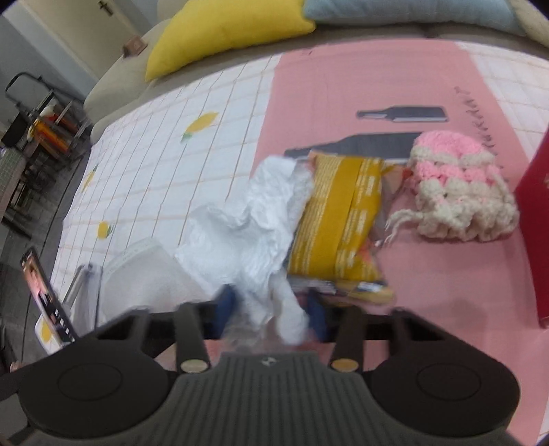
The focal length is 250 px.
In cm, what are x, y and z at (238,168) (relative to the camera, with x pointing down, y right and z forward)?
(-6.8, -3.4, 27.2)

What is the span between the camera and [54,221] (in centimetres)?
159.7

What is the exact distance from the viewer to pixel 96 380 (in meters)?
0.043

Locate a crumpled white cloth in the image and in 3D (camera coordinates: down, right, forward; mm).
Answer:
[254, 226], at (-2, -8, 127)

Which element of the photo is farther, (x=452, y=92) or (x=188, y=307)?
(x=452, y=92)

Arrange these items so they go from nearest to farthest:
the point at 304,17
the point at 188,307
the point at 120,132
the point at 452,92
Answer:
the point at 188,307 < the point at 452,92 < the point at 304,17 < the point at 120,132

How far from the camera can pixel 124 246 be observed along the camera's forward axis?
303mm

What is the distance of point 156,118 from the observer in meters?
0.426

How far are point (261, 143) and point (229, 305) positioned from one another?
211 mm

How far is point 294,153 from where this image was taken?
25.0cm

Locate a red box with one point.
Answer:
(535, 226)

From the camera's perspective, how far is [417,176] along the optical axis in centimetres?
16.0

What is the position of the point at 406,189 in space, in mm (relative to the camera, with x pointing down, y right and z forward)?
(-35, 111, 189)

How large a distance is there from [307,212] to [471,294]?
135 millimetres

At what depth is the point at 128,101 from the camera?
62.6 cm

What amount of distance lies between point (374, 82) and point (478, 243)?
0.704 ft

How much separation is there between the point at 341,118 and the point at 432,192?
141mm

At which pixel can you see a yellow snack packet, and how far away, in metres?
[340,220], 0.152 metres

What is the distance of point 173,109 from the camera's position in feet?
1.344

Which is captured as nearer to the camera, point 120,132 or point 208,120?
point 208,120
